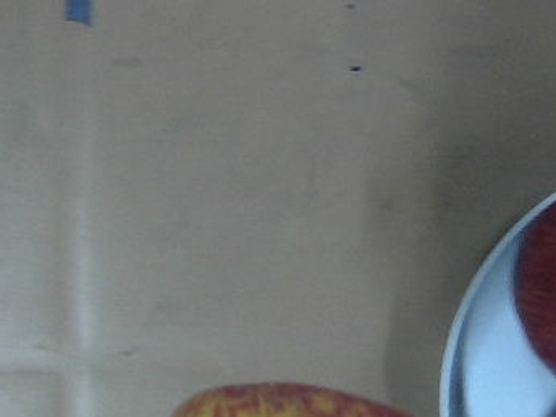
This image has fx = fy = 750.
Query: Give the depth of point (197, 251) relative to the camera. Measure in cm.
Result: 29.3 centimetres
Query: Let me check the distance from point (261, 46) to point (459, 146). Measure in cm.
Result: 8.7 centimetres
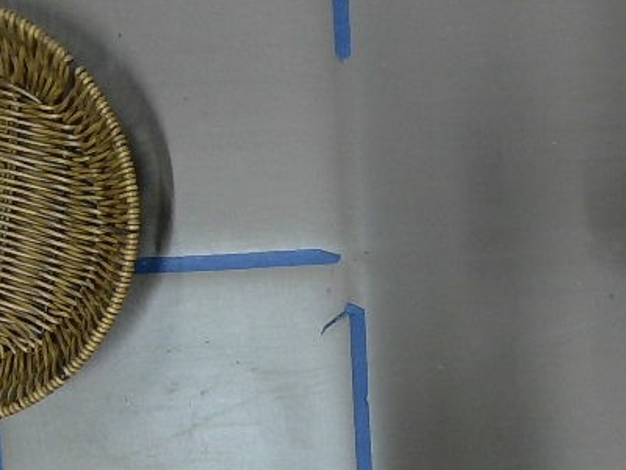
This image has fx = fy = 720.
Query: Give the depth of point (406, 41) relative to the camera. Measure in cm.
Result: 45.0 centimetres
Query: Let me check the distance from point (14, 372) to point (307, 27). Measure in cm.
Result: 27.6 centimetres
